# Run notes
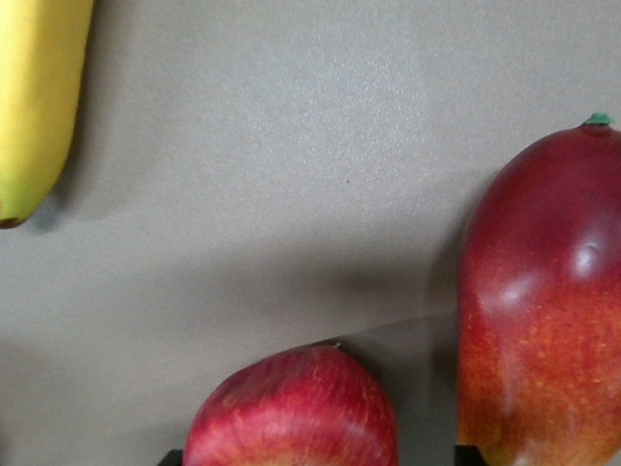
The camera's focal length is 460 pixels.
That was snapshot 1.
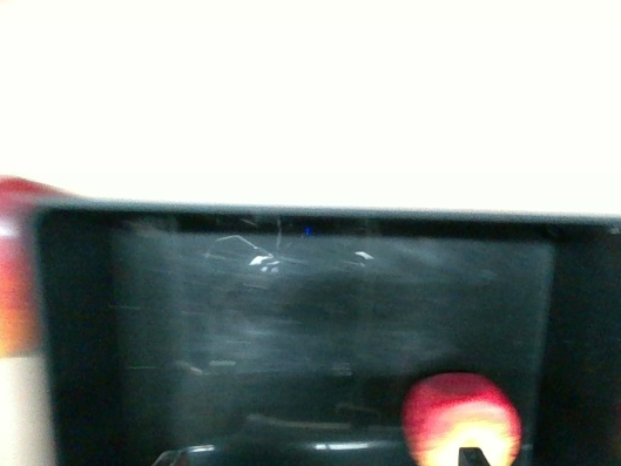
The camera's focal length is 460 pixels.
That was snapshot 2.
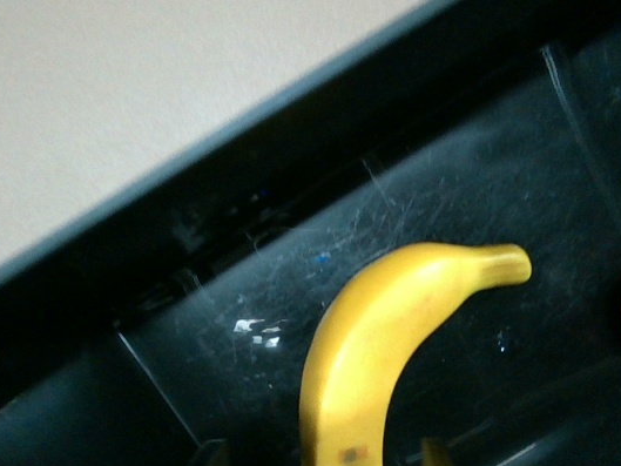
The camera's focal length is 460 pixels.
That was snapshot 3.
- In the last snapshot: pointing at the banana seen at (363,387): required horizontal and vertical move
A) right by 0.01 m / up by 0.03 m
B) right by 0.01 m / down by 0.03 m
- A) right by 0.01 m / up by 0.03 m
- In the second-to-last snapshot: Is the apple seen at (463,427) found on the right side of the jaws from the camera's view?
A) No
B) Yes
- B) Yes
